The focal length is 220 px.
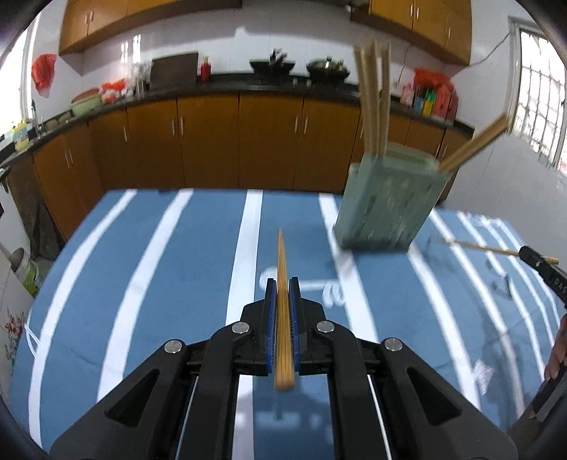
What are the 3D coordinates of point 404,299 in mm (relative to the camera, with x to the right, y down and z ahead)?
(159, 91, 243)

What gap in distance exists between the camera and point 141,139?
112.7 centimetres

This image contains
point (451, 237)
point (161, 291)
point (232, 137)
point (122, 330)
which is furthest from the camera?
point (232, 137)

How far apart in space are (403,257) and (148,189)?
5.328 feet

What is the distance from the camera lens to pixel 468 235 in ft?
1.228

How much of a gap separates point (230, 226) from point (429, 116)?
205.1 centimetres

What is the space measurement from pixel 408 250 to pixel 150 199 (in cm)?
46.5

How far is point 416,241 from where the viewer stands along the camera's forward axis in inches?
13.20

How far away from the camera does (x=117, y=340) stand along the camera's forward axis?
0.529 ft

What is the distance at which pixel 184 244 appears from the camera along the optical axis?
283mm

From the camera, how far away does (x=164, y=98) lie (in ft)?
3.255

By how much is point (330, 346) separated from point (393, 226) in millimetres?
256

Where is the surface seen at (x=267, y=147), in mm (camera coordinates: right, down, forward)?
(-94, -519, 1304)

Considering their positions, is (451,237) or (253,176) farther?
(253,176)

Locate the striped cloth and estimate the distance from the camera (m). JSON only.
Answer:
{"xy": [177, 265], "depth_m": 0.254}

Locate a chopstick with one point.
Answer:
[282, 283]

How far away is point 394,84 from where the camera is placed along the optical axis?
149.1cm

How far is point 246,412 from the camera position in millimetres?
137

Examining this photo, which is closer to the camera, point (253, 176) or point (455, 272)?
point (455, 272)
